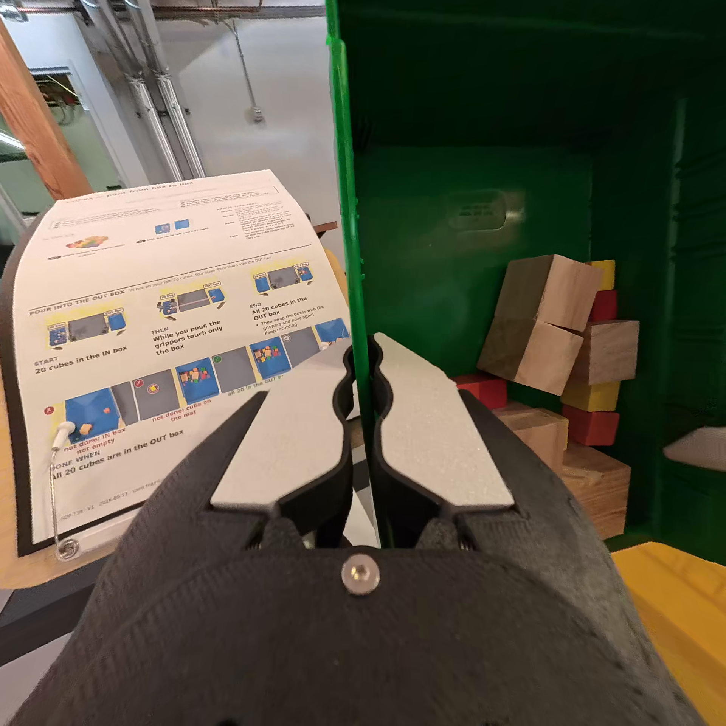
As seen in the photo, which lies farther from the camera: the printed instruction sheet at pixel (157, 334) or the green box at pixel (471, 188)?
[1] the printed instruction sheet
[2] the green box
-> 1
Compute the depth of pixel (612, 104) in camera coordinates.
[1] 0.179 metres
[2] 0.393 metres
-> 1
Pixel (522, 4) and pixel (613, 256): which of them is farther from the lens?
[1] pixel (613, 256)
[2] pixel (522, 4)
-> 1
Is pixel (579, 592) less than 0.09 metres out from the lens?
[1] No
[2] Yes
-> 2
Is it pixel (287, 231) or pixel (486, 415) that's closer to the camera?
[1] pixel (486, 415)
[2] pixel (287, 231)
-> 1
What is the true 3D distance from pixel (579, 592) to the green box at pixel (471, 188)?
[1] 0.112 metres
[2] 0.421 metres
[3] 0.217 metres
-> 3
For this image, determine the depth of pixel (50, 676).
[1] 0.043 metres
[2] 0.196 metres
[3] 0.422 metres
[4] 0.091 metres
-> 1
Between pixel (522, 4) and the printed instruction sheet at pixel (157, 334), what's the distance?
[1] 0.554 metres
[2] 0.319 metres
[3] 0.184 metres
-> 2
